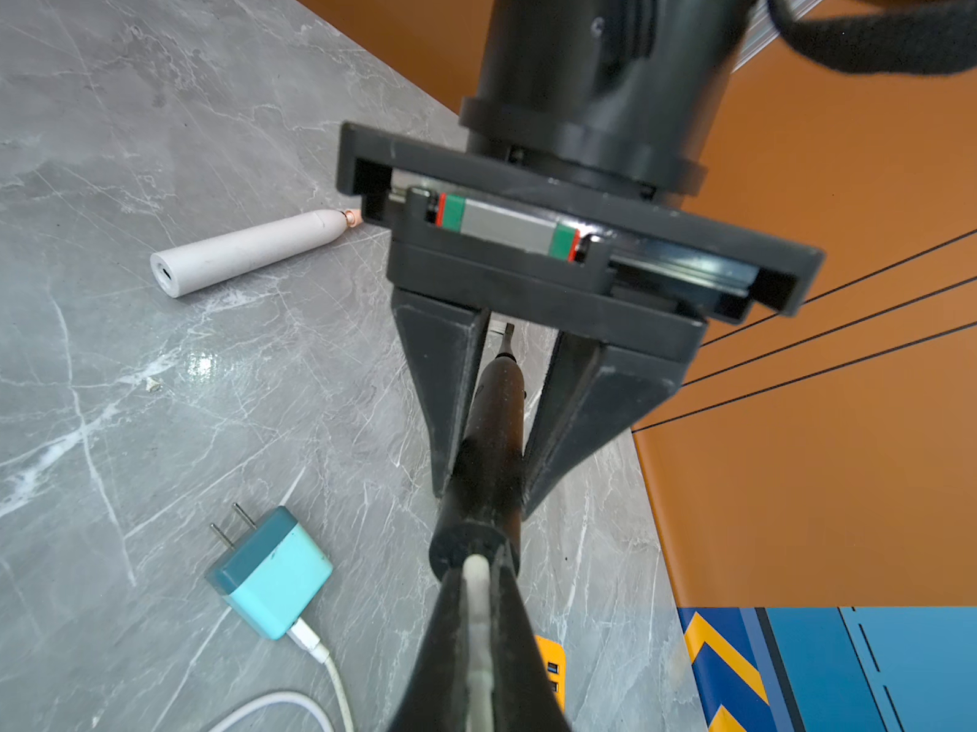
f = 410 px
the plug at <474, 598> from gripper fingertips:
14 mm
